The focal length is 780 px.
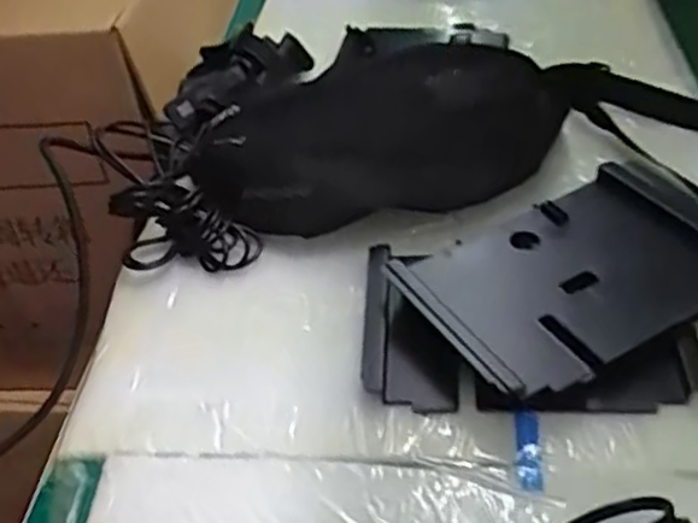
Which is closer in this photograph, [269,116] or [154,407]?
[154,407]

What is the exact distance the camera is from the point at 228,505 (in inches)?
15.97

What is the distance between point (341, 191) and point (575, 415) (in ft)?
0.715

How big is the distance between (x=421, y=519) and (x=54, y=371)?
59.6 centimetres

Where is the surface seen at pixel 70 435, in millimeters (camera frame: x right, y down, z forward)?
(-159, 100, 450)

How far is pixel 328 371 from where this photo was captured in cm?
46.4

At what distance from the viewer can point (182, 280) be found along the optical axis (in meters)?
0.535

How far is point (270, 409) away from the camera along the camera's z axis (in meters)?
0.446

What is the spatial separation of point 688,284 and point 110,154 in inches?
15.08

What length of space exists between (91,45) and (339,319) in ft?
0.978

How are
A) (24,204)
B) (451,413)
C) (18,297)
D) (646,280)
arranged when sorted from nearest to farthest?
(451,413) → (646,280) → (24,204) → (18,297)

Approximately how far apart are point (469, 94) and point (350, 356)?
266 millimetres

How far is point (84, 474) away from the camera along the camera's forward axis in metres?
0.428

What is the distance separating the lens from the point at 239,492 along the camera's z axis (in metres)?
0.410

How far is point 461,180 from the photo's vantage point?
22.00 inches

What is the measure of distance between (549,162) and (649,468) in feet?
0.905

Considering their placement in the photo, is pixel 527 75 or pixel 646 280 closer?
pixel 646 280

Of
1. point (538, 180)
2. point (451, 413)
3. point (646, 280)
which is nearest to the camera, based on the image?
point (451, 413)

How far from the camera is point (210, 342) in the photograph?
49.2 centimetres

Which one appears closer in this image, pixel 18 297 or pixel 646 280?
pixel 646 280

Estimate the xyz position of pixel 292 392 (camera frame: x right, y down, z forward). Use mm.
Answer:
(-33, 76, 453)

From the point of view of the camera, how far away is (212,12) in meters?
0.895

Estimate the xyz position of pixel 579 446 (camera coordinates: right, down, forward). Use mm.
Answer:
(119, 96, 405)
